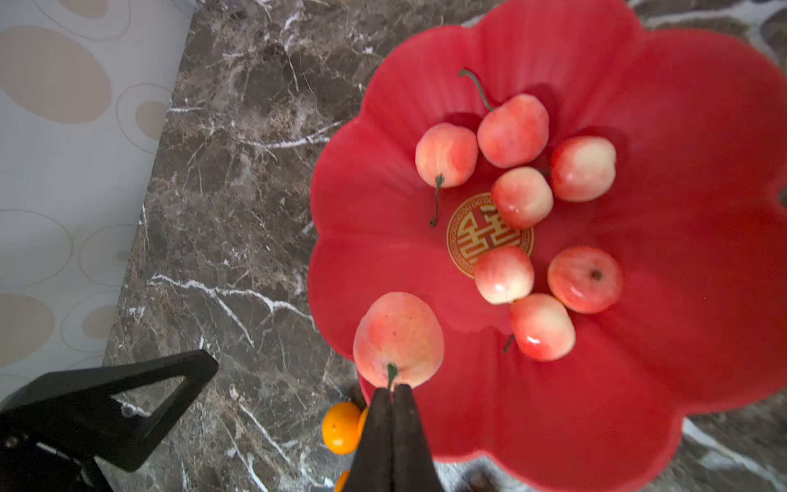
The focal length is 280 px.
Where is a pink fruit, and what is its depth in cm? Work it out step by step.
Pixel: (399, 336)
Opposite edges: (354, 341), (444, 341)
Apparent size = 444 - 354 = 90 px
Real size ≈ 4.0 cm
Distance from the camera = focal length · real size / apparent size = 280 · 4.0 / 90 = 12.4 cm
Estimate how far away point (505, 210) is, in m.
0.171
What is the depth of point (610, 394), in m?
0.138
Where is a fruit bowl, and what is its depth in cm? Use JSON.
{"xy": [702, 128], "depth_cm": 12.8}
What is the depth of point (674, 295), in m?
0.133
